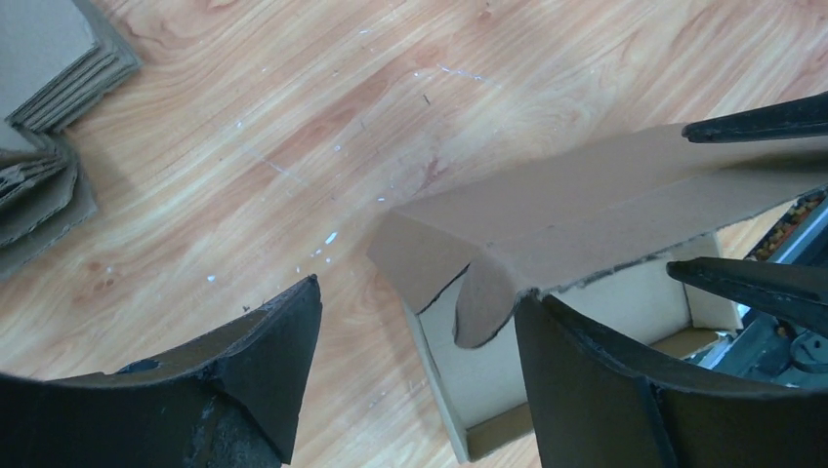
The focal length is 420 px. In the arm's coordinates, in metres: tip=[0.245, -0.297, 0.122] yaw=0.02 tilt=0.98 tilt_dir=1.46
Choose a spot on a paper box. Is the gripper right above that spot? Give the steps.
Paper box: at (601, 224)
Spot straight below the gripper: (380, 278)
Gap right in the image ≈ 0.048 m
Gap up in the image ≈ 0.020 m
Image right, in the arm's axes = (cos(yaw), sin(yaw)) = (cos(0.02), sin(0.02)) = (1.000, 0.020)
Image up, in the arm's axes = (-sin(yaw), cos(yaw)) = (-0.020, 1.000)
Move = gap right × image right + gap up × image up = 0.048 × (1.000, 0.020) + 0.020 × (-0.020, 1.000) = (0.048, 0.021) m
Goal = tip + move = (0.245, -0.297) + (0.048, 0.021) = (0.293, -0.276) m
Length of the move = √(0.048² + 0.021²) = 0.052 m
Lined up (within 0.02 m)? 0.052 ≥ 0.02, so no
